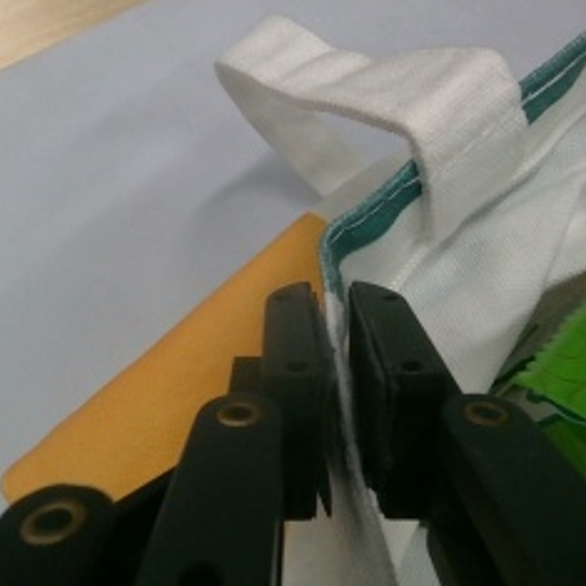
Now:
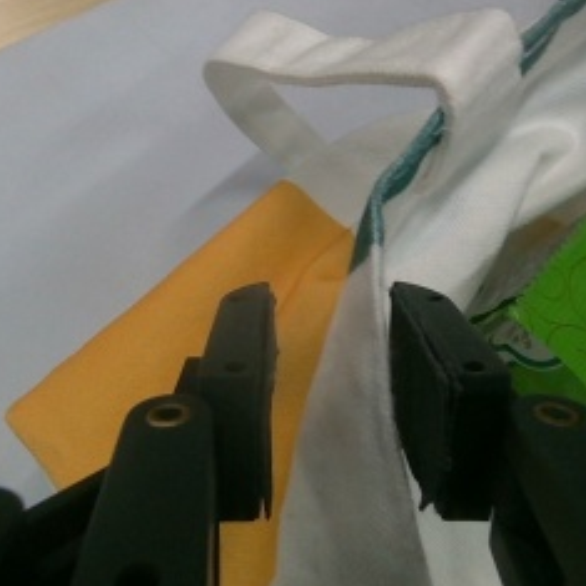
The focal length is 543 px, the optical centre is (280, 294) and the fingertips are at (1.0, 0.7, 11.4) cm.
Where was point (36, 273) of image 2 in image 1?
[46, 307]
